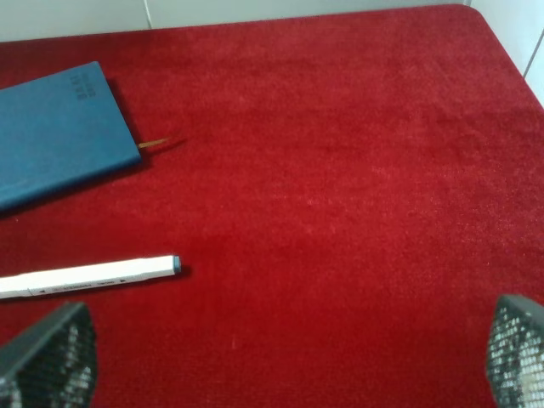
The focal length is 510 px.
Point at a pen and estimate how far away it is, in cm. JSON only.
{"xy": [55, 280], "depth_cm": 40.2}
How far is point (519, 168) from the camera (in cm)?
48.7
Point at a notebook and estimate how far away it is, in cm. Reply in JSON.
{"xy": [65, 135], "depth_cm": 50.4}
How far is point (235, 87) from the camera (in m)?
0.58
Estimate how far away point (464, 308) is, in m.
0.40
